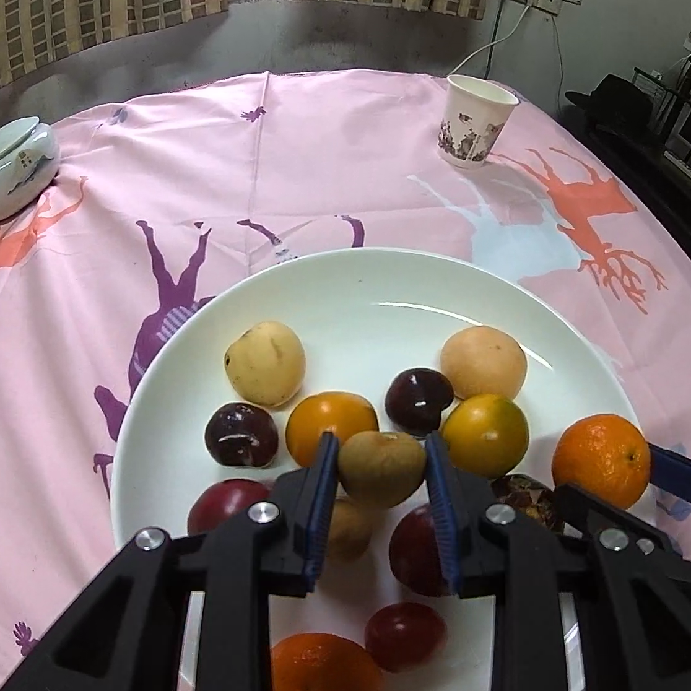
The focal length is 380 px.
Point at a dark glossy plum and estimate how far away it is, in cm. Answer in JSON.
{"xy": [416, 400], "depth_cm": 17.1}
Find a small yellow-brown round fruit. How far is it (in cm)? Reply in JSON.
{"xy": [481, 358], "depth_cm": 18.0}
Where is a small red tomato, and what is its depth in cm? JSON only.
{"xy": [226, 498], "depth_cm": 12.2}
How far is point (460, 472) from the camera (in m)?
0.101
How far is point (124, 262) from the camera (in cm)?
23.0
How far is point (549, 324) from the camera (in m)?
0.207
